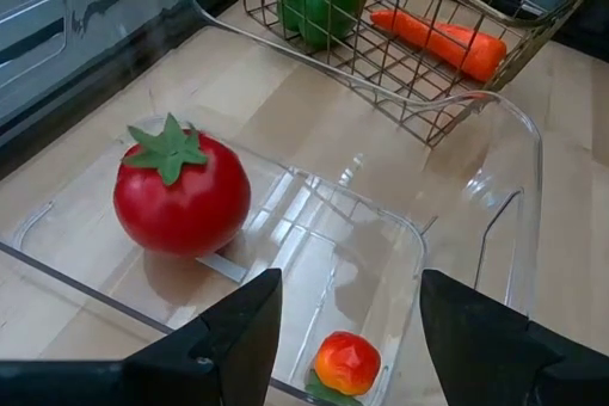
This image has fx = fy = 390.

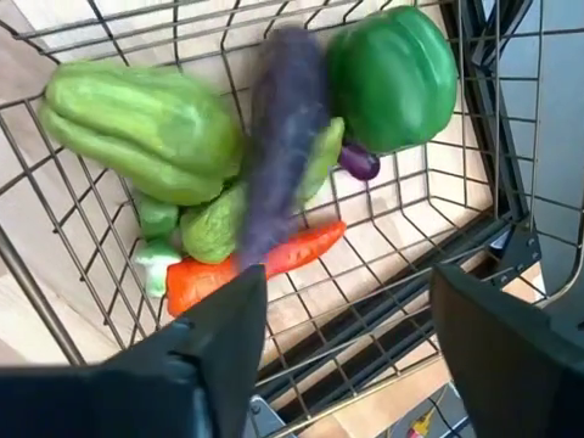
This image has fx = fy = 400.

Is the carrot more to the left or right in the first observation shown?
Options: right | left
right
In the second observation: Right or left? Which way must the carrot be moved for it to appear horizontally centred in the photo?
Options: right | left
right
